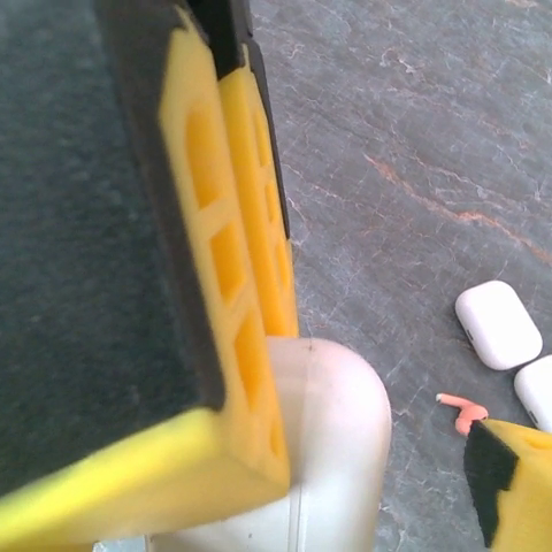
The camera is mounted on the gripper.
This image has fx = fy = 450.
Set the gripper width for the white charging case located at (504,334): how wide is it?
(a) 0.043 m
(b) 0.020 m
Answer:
(a)
